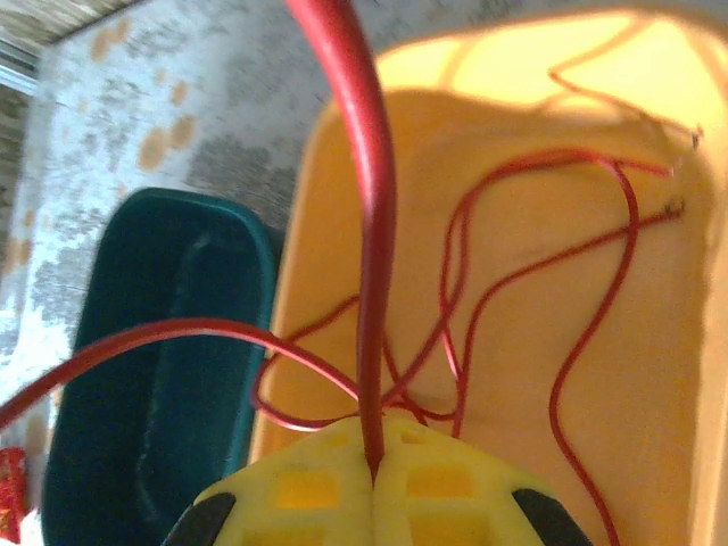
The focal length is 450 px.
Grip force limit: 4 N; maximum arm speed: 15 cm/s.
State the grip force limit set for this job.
4 N

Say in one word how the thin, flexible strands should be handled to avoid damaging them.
Gently

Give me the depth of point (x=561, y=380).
186 mm

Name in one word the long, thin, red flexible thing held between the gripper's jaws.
Wire

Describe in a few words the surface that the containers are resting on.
A grey, stained surface

